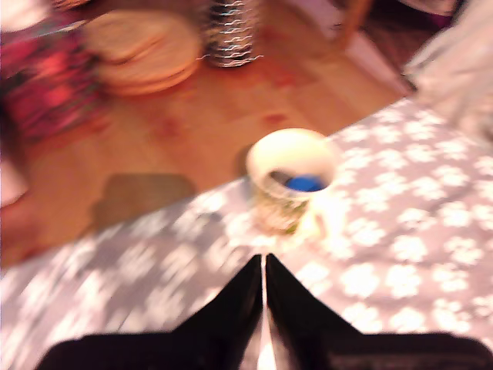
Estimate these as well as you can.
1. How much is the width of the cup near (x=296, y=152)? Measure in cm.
approximately 7.6 cm
